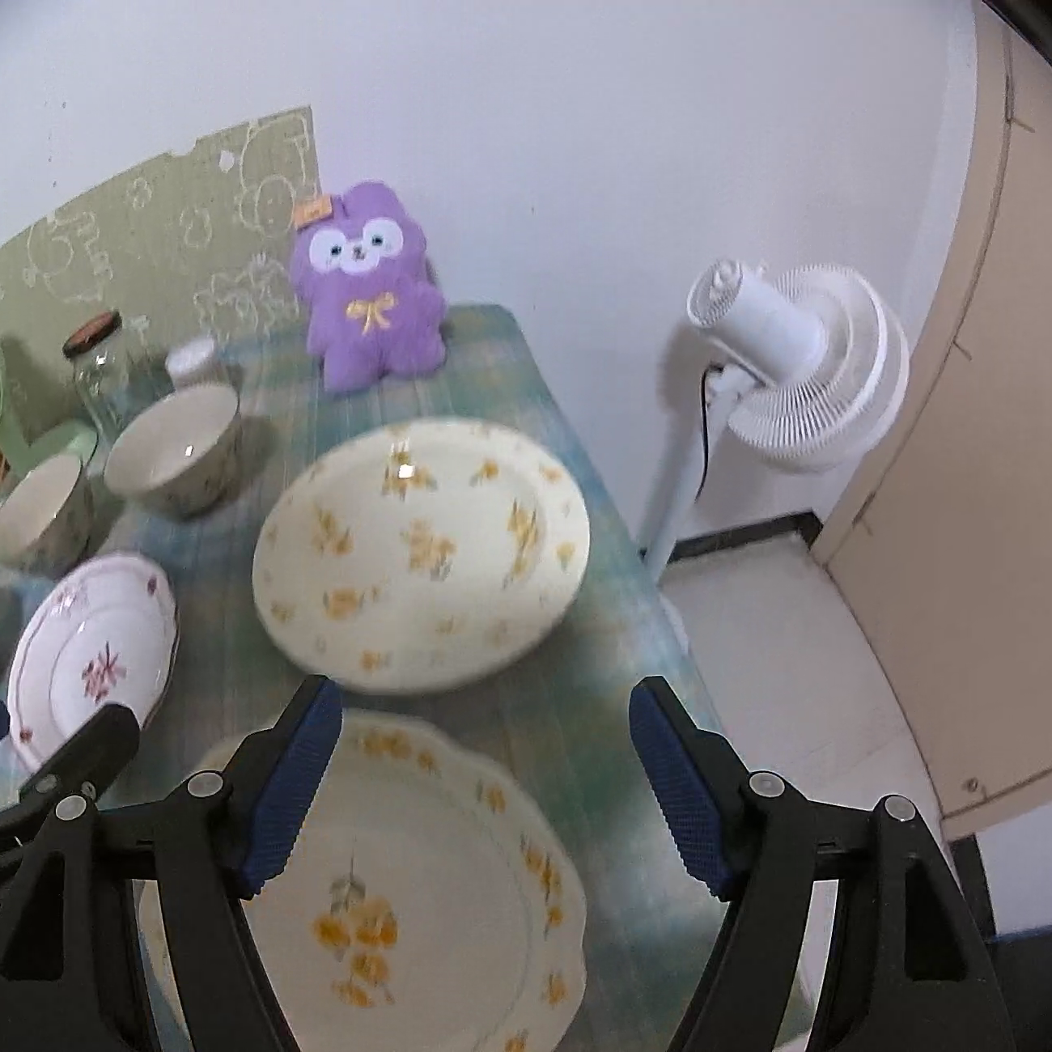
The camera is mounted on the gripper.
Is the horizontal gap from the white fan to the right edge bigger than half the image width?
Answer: no
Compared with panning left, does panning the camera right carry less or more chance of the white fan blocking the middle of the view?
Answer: more
